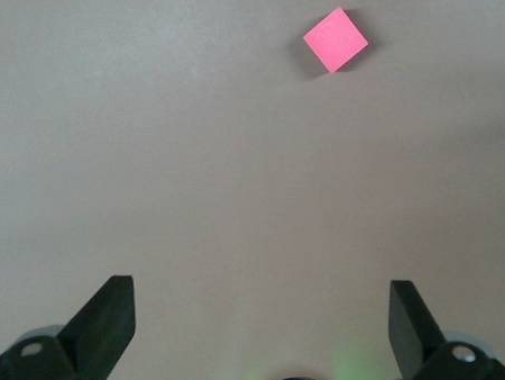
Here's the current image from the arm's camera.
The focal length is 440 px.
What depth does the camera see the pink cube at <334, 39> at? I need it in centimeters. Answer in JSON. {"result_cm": 54.9}
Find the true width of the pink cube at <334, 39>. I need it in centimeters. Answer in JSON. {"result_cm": 5.8}
